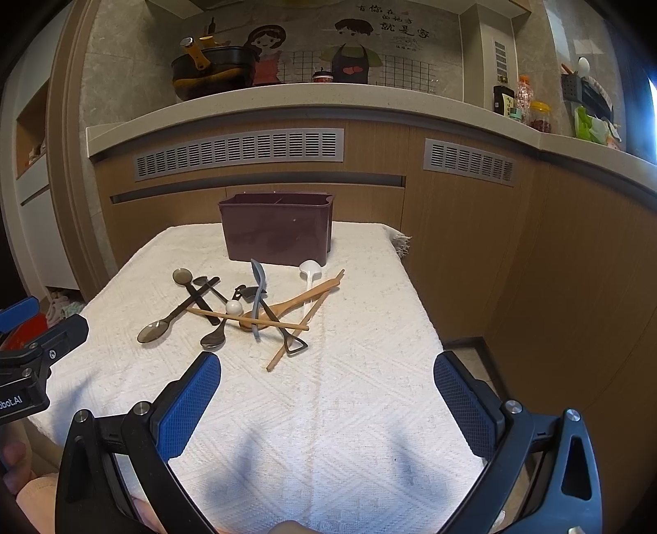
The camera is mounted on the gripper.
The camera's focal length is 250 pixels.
distance point (x=302, y=356) to point (x=532, y=208) (cm) = 74.2
direct distance point (x=114, y=307)–point (x=521, y=289) (cm) = 99.1
point (x=532, y=208)/point (x=270, y=80) farther from lens = point (x=270, y=80)
point (x=114, y=307) camera distance (cm) = 29.4
point (x=332, y=367) depth (cm) = 23.9
range point (x=270, y=80) to point (x=332, y=367) (cm) = 115.2
estimated depth of point (x=440, y=256) (cm) = 65.0
